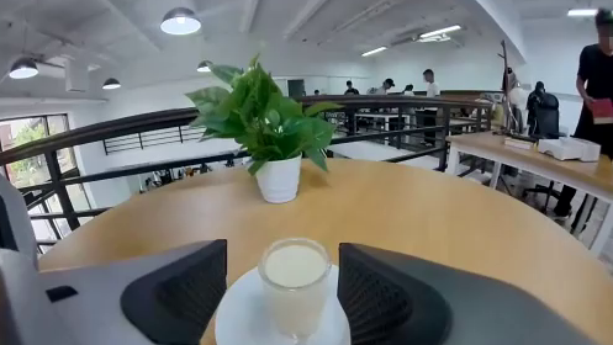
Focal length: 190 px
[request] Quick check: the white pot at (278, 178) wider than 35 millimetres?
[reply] Yes
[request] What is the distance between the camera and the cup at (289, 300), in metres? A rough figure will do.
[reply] 0.11
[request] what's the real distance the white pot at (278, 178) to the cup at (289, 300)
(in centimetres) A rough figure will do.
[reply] 25
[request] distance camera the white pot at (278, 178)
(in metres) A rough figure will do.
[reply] 0.35
